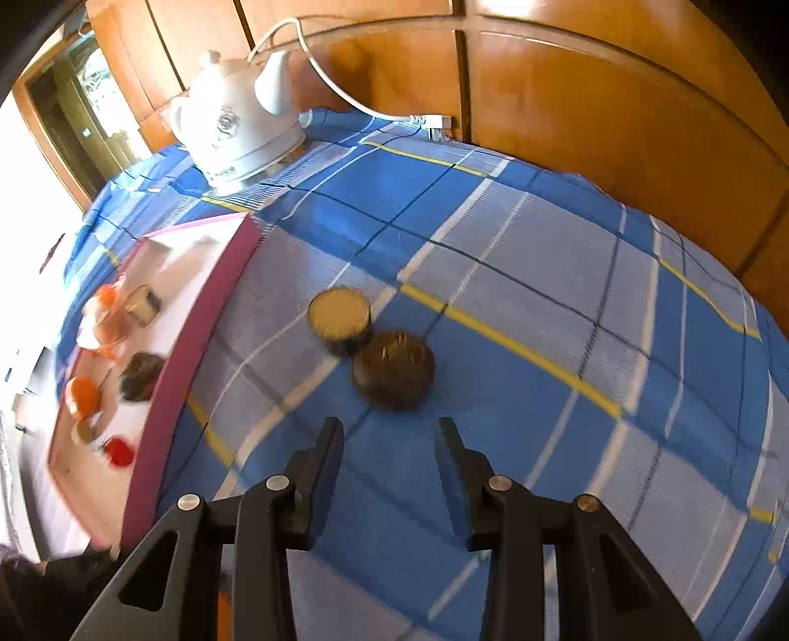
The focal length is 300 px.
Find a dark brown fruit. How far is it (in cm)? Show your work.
Position in the image: (393, 370)
Edge pixels: (353, 358), (432, 379)
Size in pixels = √((432 - 353)² + (379 - 358)²) = 82 px
Real size ≈ 4.2 cm
Depth = focal length × real size / size in pixels = 300 × 4.2 / 82 = 15.4 cm
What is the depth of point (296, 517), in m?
0.062
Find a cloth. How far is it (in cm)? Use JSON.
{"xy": [604, 359], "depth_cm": 15.4}
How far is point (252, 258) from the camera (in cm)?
23.0
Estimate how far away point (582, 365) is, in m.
0.155
